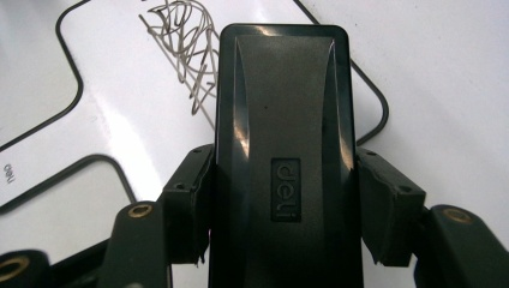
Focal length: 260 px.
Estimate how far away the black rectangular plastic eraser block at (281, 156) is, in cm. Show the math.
Actual size ≈ 4.1 cm
Opposite edges: (216, 156), (353, 156)
Size in the image = 353 − 216 = 137 px
Depth = focal length × actual size ÷ size in the image = 260 × 4.1 ÷ 137 = 7.8 cm
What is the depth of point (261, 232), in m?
0.072
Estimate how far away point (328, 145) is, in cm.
7.7
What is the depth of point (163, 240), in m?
0.052
